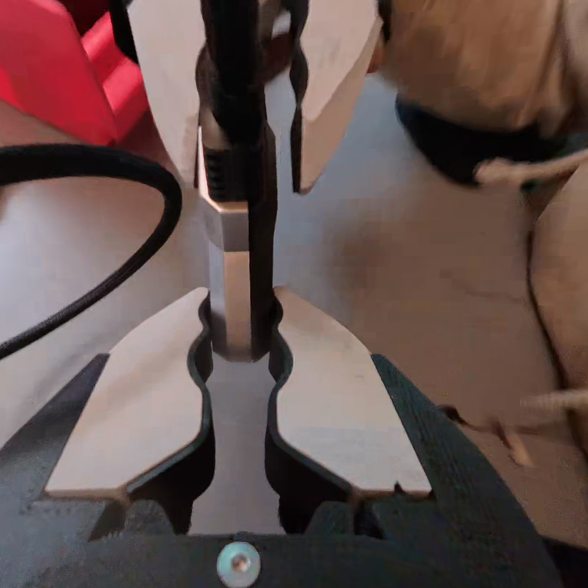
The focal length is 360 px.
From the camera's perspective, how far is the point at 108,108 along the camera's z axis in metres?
0.205

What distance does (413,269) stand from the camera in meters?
0.310

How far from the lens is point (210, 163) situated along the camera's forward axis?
0.087 metres

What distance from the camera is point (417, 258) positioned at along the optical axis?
1.033ft

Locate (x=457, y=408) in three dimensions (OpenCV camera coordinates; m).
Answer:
(0.113, 0.083, 0.277)

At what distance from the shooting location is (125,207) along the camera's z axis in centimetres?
24.5

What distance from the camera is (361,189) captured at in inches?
12.68

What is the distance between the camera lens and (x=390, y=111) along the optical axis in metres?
0.368

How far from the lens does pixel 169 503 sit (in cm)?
6.6

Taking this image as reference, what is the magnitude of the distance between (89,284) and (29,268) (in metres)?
0.037

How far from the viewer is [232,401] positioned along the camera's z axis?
22.3cm

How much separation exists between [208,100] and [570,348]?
1.136ft

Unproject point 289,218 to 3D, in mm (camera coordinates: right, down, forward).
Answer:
(-8, -57, 288)

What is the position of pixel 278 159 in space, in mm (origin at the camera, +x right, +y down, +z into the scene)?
(-16, -107, 300)
